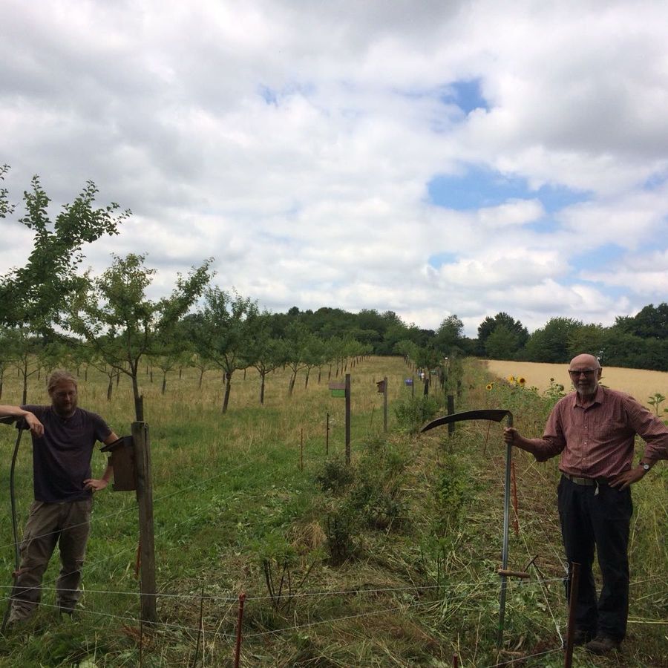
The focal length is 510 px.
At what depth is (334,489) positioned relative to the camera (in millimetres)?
6441

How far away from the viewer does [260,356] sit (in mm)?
20266

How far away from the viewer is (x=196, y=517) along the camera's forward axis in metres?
5.88

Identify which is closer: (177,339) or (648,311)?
(177,339)

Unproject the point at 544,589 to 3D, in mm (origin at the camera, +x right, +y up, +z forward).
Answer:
(1604, -1950, 3854)

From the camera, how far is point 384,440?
29.5ft

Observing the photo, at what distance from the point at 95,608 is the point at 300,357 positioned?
70.4 feet

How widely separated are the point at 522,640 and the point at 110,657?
254 cm

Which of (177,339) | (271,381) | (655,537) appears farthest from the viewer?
(271,381)

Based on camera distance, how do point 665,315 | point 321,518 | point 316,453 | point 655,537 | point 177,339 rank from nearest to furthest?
point 655,537
point 321,518
point 316,453
point 177,339
point 665,315

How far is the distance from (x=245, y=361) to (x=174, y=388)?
10021 mm

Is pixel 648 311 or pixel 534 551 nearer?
pixel 534 551

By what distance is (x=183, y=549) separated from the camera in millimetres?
5016

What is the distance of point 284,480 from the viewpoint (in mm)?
7773

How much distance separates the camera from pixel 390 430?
11.9 meters

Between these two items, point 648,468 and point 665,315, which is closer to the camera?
point 648,468

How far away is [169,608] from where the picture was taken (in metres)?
3.66

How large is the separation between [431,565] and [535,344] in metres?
72.8

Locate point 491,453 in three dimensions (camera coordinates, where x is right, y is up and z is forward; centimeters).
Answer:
(280, -213, 898)

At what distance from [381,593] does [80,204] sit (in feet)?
22.3

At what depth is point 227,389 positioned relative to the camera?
55.3 feet

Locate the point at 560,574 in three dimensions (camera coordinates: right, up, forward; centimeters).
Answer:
(186, -198, 417)

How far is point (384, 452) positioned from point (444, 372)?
48.7ft
